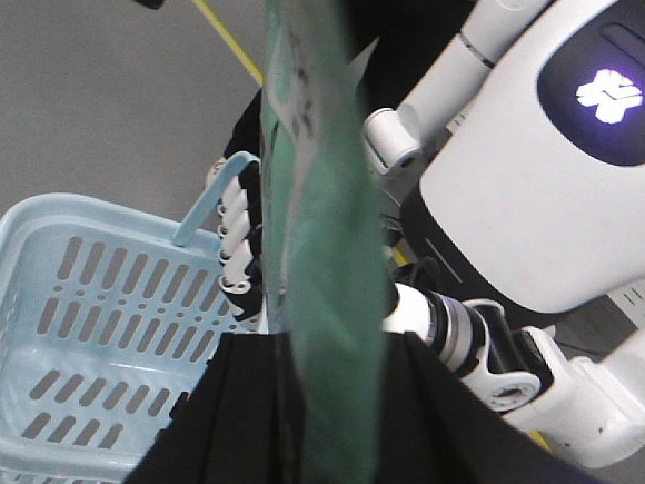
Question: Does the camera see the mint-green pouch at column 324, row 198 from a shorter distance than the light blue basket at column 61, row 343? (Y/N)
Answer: Y

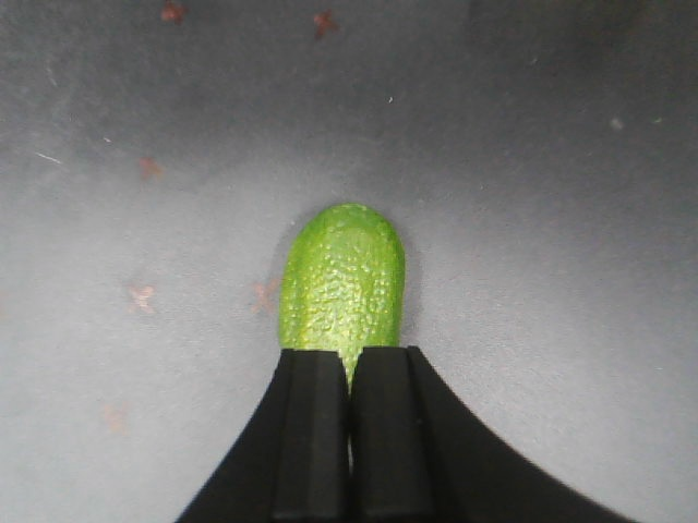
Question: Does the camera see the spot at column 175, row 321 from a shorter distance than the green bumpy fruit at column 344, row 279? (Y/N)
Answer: N

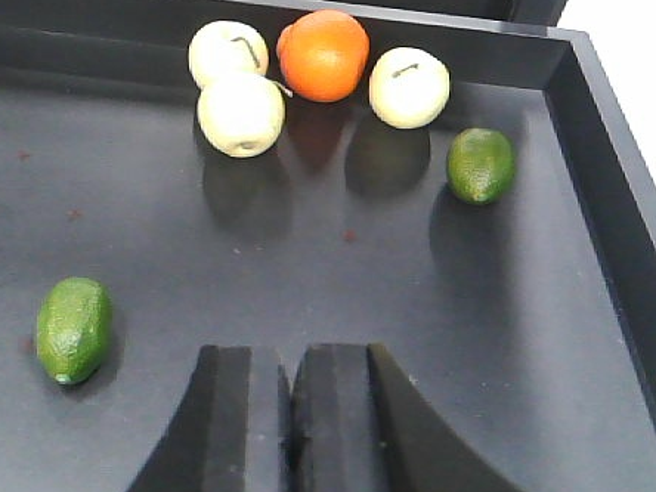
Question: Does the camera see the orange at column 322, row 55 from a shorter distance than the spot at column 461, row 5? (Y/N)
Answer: Y

